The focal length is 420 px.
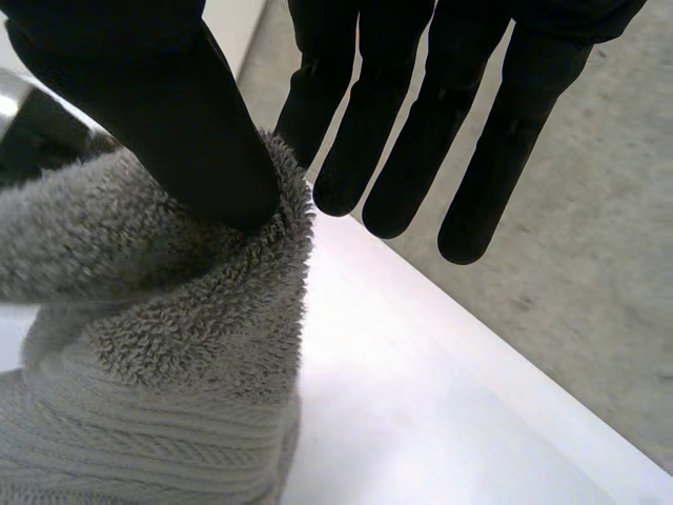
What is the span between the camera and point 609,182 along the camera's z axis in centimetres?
57.8

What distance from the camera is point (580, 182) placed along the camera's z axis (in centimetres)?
59.9

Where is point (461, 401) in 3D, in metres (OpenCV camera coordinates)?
(0.153, 0.181, 0.491)

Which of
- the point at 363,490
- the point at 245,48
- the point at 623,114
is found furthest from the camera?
the point at 245,48

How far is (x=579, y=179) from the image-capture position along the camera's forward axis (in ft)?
1.967

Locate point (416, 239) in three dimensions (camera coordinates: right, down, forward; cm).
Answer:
(15.6, -1.8, 77.2)

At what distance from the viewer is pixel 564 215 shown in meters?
0.619

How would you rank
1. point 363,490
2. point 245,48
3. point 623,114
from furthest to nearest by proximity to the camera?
point 245,48
point 623,114
point 363,490

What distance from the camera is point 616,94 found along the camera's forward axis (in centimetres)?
55.9

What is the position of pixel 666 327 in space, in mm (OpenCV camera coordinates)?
(450, 106, 553)

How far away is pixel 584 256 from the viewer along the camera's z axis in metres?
0.608

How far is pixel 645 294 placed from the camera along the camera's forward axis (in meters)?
0.564

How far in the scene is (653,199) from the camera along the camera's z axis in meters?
0.548

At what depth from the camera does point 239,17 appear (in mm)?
909

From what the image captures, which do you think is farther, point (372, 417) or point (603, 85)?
point (603, 85)

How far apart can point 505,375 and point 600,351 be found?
0.514 ft

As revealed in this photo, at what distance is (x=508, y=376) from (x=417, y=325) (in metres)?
0.147

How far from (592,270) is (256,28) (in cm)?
83.5

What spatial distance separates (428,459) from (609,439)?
352mm

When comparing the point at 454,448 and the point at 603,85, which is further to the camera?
the point at 603,85

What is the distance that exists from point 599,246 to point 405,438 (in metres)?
0.411

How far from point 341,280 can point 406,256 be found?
8.71 inches
